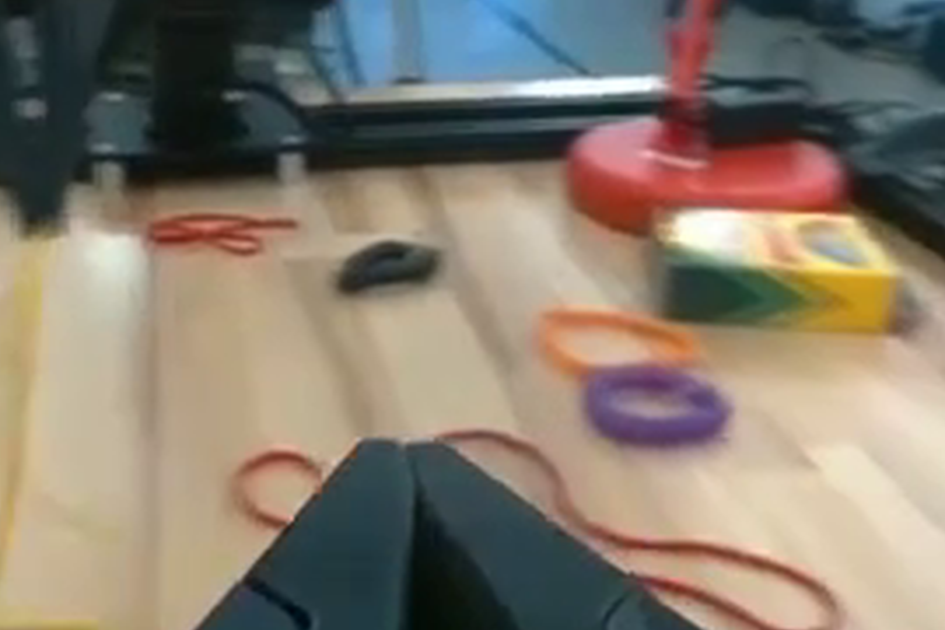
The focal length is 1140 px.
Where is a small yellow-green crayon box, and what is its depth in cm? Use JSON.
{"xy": [792, 271], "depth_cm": 49.0}
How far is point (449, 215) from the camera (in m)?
0.626
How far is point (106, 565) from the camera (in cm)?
35.5
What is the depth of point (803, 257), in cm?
50.2
